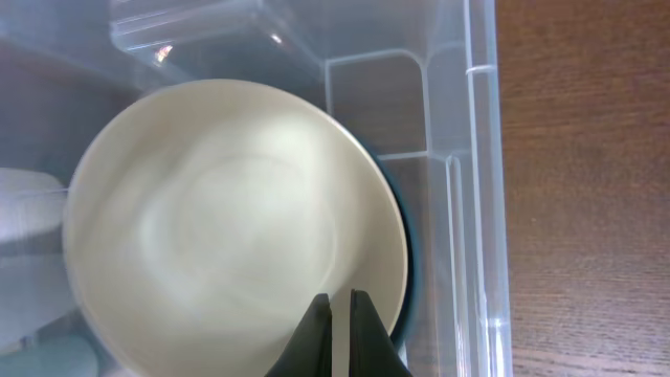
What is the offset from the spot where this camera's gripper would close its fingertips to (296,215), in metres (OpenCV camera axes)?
(-0.025, -0.015, 0.148)

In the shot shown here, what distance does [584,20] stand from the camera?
213 mm

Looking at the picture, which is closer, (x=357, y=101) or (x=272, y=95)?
(x=272, y=95)

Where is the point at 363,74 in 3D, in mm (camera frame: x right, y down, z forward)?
(23, -80, 242)

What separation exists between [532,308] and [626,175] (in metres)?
0.103

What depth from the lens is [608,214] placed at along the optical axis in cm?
21.3

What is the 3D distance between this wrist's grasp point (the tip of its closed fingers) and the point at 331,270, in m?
0.149

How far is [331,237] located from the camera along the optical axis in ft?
0.782

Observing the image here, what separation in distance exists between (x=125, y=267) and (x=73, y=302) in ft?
0.147

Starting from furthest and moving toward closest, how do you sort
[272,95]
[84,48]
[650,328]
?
[84,48]
[650,328]
[272,95]

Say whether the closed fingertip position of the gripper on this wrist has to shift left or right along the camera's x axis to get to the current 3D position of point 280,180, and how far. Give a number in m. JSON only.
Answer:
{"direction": "left", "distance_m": 0.036}

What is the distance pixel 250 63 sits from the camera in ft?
0.748

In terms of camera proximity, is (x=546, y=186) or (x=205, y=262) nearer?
(x=546, y=186)

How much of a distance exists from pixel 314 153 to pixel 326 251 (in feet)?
0.242

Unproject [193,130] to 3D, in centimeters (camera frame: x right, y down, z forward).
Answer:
(-8.8, -3.6, 21.4)

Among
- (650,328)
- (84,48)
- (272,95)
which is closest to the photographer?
(272,95)

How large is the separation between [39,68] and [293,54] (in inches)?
8.42

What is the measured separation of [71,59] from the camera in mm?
265

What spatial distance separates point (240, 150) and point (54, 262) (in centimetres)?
14.3

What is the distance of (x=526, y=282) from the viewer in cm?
22.6

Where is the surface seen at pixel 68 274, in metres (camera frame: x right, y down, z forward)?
(-0.166, 0.055, 0.212)

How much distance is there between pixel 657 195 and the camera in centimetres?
20.7

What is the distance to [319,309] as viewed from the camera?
0.081 meters

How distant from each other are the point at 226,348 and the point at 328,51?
0.741 feet

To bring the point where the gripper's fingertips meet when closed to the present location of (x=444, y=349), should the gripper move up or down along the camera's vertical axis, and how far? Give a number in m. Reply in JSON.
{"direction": "down", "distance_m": 0.080}

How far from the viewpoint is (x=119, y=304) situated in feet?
0.736
